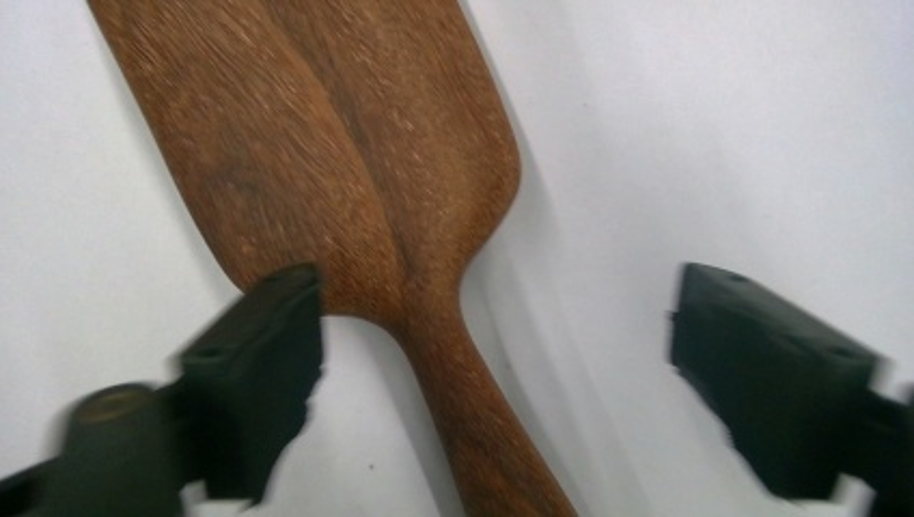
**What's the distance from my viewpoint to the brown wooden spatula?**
About 0.110 metres

